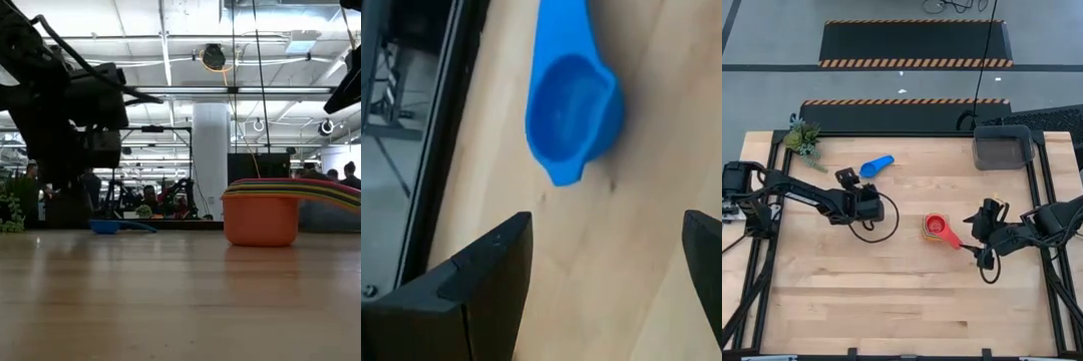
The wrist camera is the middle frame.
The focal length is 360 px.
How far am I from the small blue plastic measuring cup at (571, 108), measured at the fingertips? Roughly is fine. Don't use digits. Seven centimetres.
